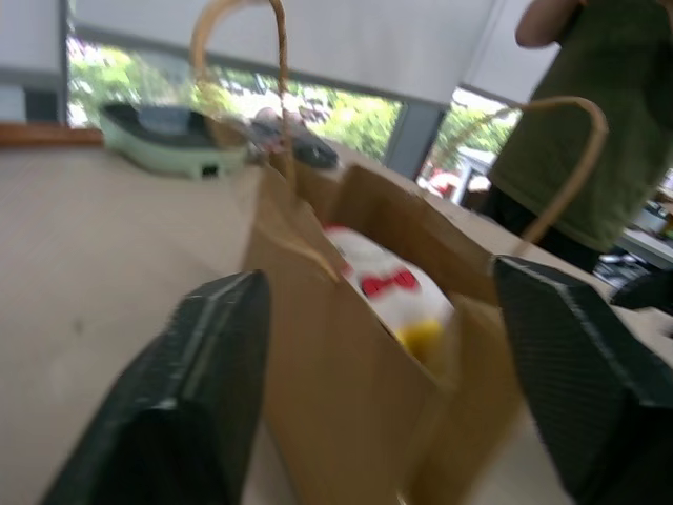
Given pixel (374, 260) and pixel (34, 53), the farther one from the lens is pixel (34, 53).
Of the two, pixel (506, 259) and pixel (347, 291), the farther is pixel (347, 291).
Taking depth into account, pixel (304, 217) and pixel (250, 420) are 14.2 cm apart.
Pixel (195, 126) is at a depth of 62.2 cm.
